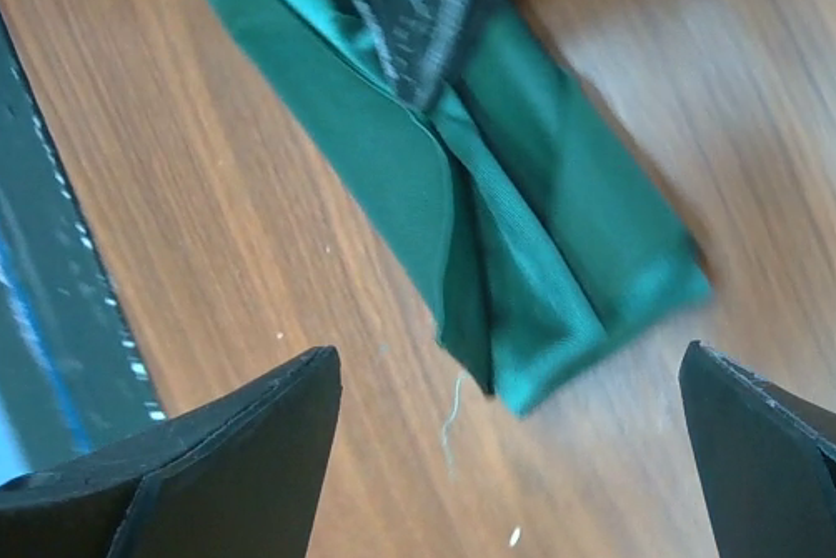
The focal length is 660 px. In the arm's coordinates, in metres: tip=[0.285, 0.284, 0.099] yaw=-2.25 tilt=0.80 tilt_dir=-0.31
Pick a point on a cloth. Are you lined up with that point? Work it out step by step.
Cloth: at (543, 254)
Where the gripper would land if lowered straight down: (577, 314)
Offset right in the image ≈ -0.012 m
Offset up in the image ≈ 0.018 m
Image right, in the arm's axes = (cos(yaw), sin(yaw)) = (cos(-2.25), sin(-2.25)) = (-0.628, -0.778)
Image up, in the arm's axes = (-sin(yaw), cos(yaw)) = (0.778, -0.628)
Move = offset right × image right + offset up × image up = -0.012 × (-0.628, -0.778) + 0.018 × (0.778, -0.628) = (0.022, -0.002) m
New position = tip + move = (0.285, 0.284) + (0.022, -0.002) = (0.307, 0.282) m
Length of the move = √(0.022² + (-0.002)²) = 0.022 m
Lined up (within 0.02 m)? 0.022 ≥ 0.02, so no
